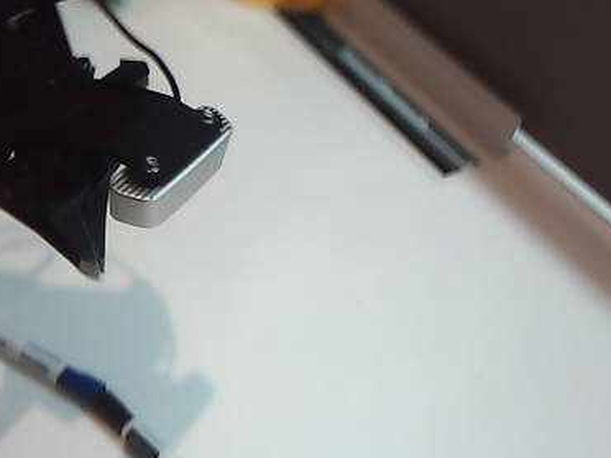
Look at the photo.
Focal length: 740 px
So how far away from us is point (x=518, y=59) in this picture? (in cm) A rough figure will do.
roughly 87 cm
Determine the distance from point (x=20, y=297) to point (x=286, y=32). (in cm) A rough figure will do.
roughly 55 cm
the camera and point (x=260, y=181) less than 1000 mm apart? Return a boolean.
true
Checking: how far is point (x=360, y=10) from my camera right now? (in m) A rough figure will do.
roughly 1.00 m
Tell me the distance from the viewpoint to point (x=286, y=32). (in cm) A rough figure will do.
roughly 98 cm
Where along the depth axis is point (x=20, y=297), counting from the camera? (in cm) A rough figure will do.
roughly 57 cm
